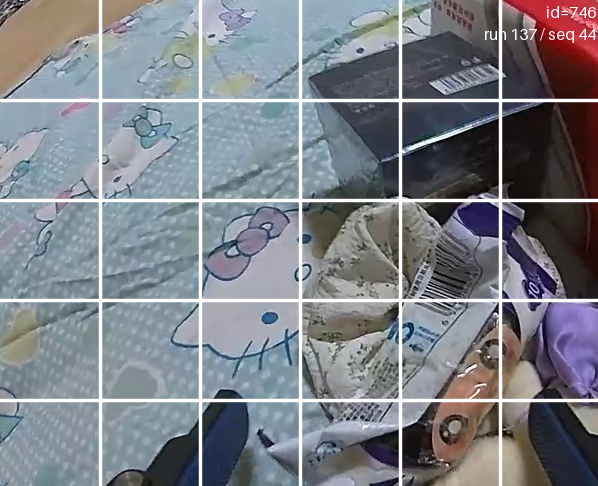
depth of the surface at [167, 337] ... 17.7 cm.
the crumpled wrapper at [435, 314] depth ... 11.8 cm.
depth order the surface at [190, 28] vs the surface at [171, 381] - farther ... The surface at [190, 28].
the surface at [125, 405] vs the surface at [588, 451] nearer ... The surface at [588, 451].
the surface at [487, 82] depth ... 14.0 cm.
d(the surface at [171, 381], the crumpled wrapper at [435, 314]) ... 11.2 cm.
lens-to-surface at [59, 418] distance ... 16.3 cm.
